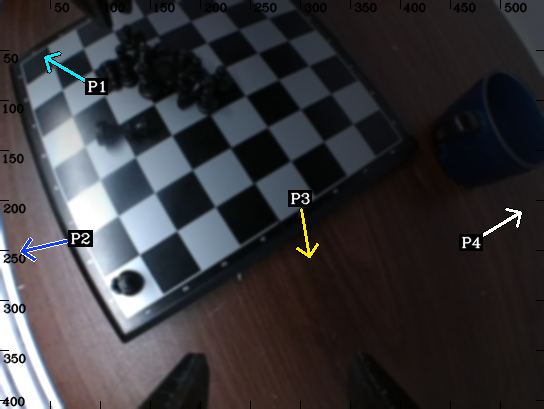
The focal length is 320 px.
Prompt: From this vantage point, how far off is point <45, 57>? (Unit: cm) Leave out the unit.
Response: 22.1

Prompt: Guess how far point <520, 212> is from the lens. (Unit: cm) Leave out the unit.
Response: 28.1

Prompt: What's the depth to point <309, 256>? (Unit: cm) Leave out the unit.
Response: 23.8

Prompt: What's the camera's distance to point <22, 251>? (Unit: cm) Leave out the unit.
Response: 20.4

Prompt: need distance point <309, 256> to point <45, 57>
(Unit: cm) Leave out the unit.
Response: 29.6

